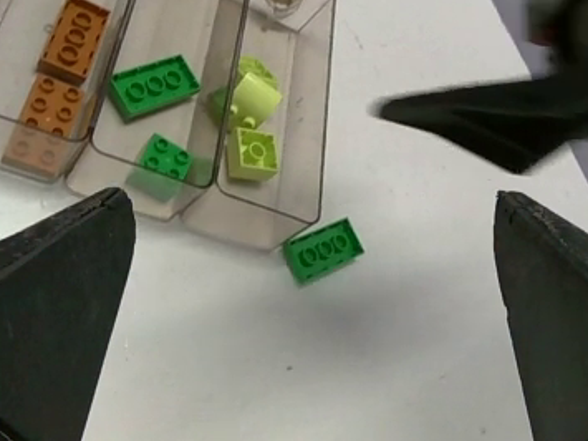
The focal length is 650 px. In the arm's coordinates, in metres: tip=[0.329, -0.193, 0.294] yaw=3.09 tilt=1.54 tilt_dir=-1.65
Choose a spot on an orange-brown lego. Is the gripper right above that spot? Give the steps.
Orange-brown lego: at (72, 47)
Spot straight below the gripper: (14, 430)
Offset right in the image ~ -0.035 m (measured parallel to the ground, though from here the point appears right of the landing spot)
Offset up in the image ~ 0.234 m
Image right, in the arm's axes = (cos(yaw), sin(yaw)) = (cos(3.09), sin(3.09)) = (-0.999, 0.052)
Image up, in the arm's axes = (-sin(yaw), cos(yaw)) = (-0.052, -0.999)
Move = offset right * image right + offset up * image up = -0.035 * (-0.999, 0.052) + 0.234 * (-0.052, -0.999) = (0.023, -0.236) m
New position = tip + move = (0.329, -0.193) + (0.023, -0.236) = (0.352, -0.429) m
Distance to move = sqrt(0.023**2 + (-0.236)**2) = 0.237 m
Lined up (within 0.02 m)? 0.237 >= 0.02, so no
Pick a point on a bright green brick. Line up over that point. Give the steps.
Bright green brick: at (315, 254)
Spot straight below the gripper: (14, 430)
Offset right in the image ~ 0.172 m
Offset up in the image ~ 0.143 m
Image right, in the arm's axes = (cos(yaw), sin(yaw)) = (cos(3.09), sin(3.09)) = (-0.999, 0.052)
Image up, in the arm's axes = (-sin(yaw), cos(yaw)) = (-0.052, -0.999)
Move = offset right * image right + offset up * image up = 0.172 * (-0.999, 0.052) + 0.143 * (-0.052, -0.999) = (-0.179, -0.134) m
New position = tip + move = (0.329, -0.193) + (-0.179, -0.134) = (0.150, -0.327) m
Distance to move = sqrt((-0.179)**2 + (-0.134)**2) = 0.224 m
Lined up to begin with (within 0.02 m)? 0.224 >= 0.02, so no
